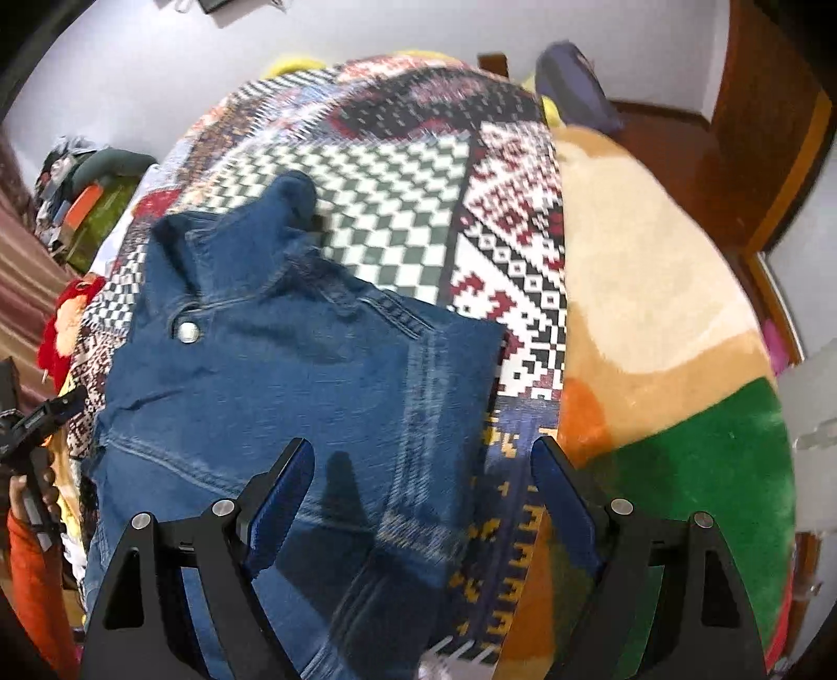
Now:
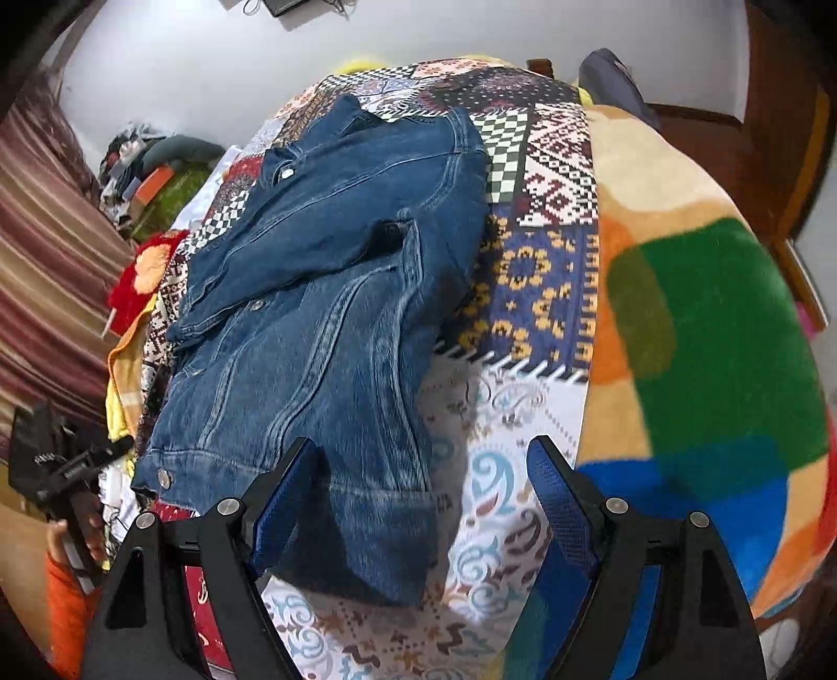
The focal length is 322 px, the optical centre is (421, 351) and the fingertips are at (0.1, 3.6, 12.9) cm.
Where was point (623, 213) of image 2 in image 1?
[602, 376]
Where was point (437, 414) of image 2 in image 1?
out of view
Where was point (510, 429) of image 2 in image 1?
out of view
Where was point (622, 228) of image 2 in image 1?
[596, 410]
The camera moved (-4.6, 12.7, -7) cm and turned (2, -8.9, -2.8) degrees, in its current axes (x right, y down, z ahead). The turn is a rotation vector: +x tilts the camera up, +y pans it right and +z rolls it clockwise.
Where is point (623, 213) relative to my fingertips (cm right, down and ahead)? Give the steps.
Match in image 1: (602, 376)
Lens distortion: too large to triangulate
Depth ≈ 19.2 cm
Right of the camera ≈ 15.4 cm
Down from the camera ≈ -10.5 cm
Offset = (right, down, depth) - fingertips = (15.4, -10.5, 19.2) - (0.1, 3.6, 12.9) = (15.3, -14.1, 6.3) cm
If I closed now, would that point be between the fingertips? no
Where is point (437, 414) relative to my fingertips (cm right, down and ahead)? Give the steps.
Match in image 1: out of view, so can't triangulate
Depth ≈ 15.2 cm
Right of the camera = (x - centre x) · depth / focal length = (437 - 421) · 15.2 / 322 = 0.8 cm
Down from the camera = (y - centre y) · depth / focal length = (414 - 351) · 15.2 / 322 = 3.0 cm
Offset = (right, down, depth) - fingertips = (0.8, 3.0, 15.2) - (0.1, 3.6, 12.9) = (0.7, -0.6, 2.3) cm
If I closed now, would that point be between the fingertips? no
